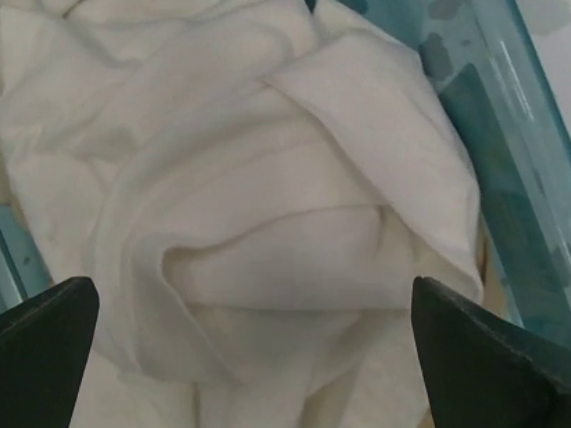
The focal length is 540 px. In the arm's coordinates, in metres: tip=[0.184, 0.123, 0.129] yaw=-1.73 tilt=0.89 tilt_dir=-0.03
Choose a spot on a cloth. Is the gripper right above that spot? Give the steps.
Cloth: pixel (211, 147)
Where the gripper would land: (262, 283)
Offset right in the picture: about -0.018 m
Offset up in the picture: about 0.043 m
Picture right, in the arm's axes = (cos(yaw), sin(yaw)) = (cos(-1.73), sin(-1.73)) = (-0.159, -0.987)
Picture up, in the arm's axes = (-sin(yaw), cos(yaw)) = (0.987, -0.159)
Move = offset right * picture right + offset up * picture up = -0.018 * (-0.159, -0.987) + 0.043 * (0.987, -0.159) = (0.045, 0.011) m
Target = tip + move = (0.184, 0.123) + (0.045, 0.011) = (0.229, 0.134) m
Length of the move = sqrt(0.045^2 + 0.011^2) = 0.046 m
Lined up (within 0.02 m)? 0.046 >= 0.02, so no
